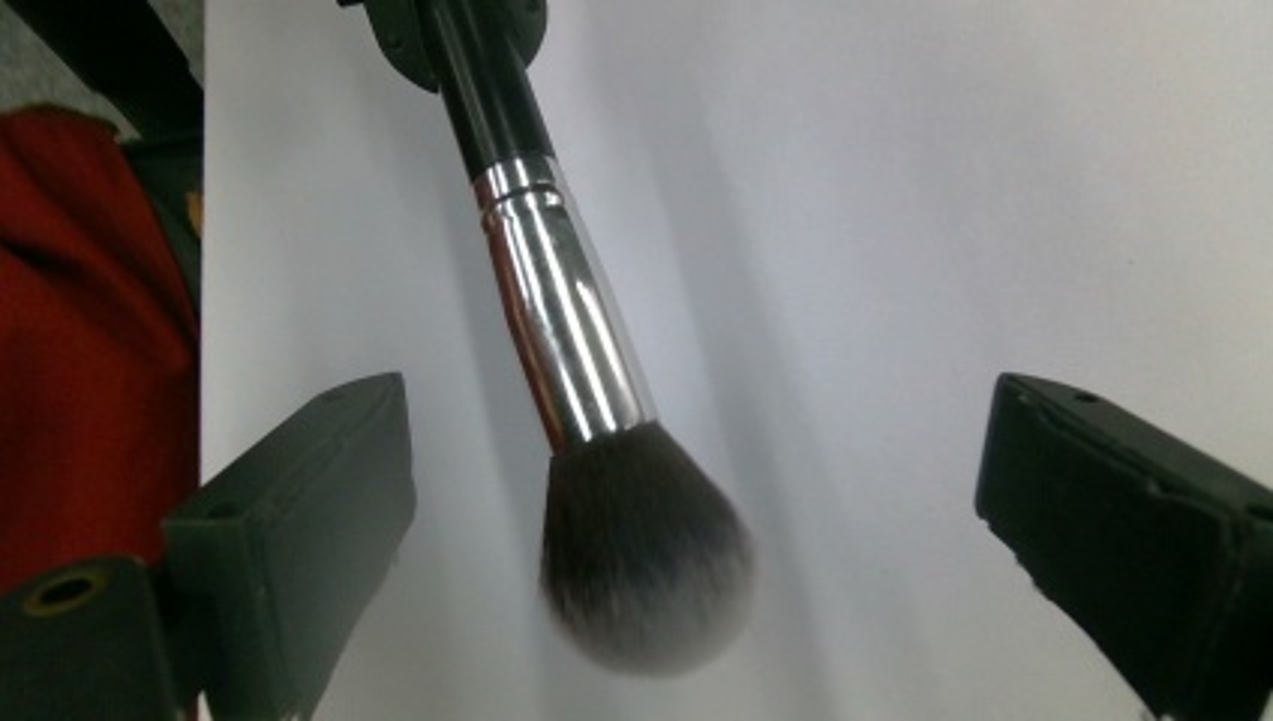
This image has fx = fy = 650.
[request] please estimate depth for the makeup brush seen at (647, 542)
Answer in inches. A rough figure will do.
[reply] approximately 4 in
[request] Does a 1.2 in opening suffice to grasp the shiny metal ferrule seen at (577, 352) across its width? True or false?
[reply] true
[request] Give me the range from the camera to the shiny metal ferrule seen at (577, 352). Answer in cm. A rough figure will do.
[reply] approximately 10 cm
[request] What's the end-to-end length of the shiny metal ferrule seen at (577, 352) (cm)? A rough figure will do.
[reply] approximately 5 cm
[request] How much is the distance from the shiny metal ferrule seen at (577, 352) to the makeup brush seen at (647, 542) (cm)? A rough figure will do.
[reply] approximately 3 cm
